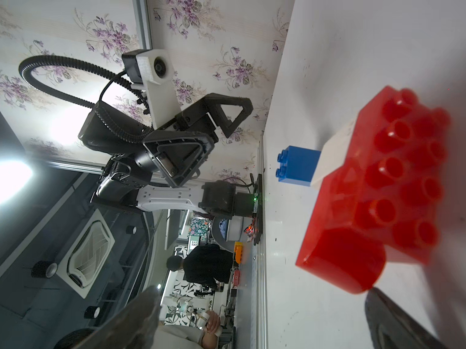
Question: How far in front of the tool tip does the blue brick sit along the gripper's pointing direction, ignoring sideways offset?
1) 0.118 meters
2) 0.076 meters
3) 0.283 meters
4) 0.183 meters
Answer: 1)

Question: The blue brick: lateral and vertical shift needed to align the TCP?
1) 0.039 meters to the left; 0.013 meters up
2) 0.039 meters to the right; 0.013 meters up
Answer: 2)

